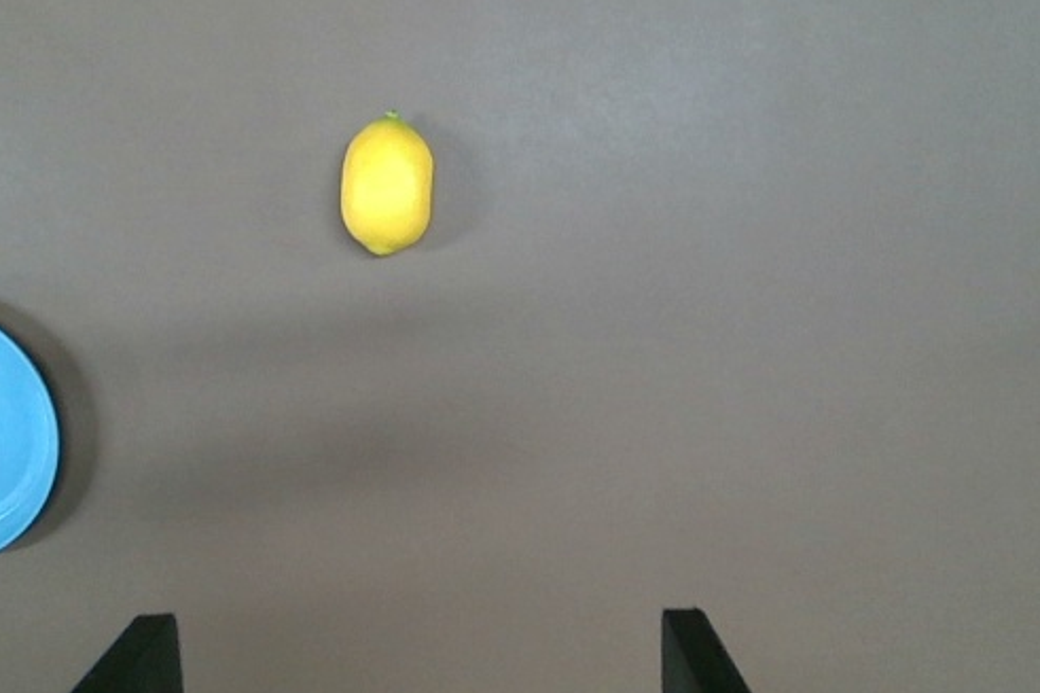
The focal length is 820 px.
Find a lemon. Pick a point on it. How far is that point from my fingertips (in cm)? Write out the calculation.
Where the fingertips would meet: pixel (423, 622), depth ~ 16.4 cm
Lemon: pixel (390, 162), depth ~ 51.0 cm
Ahead = object depth - fingertip depth = 51.0 - 16.4 = 34.6 cm
Right of the fingertips ~ -4.3 cm
Down from the fingertips ~ -16.0 cm
Straight-line distance = sqrt(ahead**2 + right**2 + down**2) = sqrt(34.6**2 + (-4.3)**2 + (-16.0)**2) = 38.4 cm
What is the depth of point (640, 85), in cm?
55.7
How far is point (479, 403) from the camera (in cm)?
59.2
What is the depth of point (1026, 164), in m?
0.563
